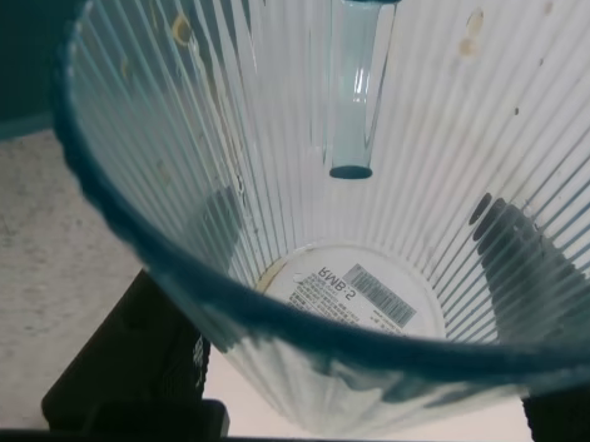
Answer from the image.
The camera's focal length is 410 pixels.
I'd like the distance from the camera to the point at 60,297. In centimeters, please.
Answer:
Roughly 25.6 cm.
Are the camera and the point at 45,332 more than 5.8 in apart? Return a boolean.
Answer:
True
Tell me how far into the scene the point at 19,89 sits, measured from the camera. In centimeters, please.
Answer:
Roughly 11.7 cm.
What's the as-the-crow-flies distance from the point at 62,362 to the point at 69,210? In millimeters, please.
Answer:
Roughly 109 mm.
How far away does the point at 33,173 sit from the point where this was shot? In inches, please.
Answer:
Roughly 8.3 in.
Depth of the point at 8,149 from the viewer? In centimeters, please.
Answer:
Roughly 19.4 cm.
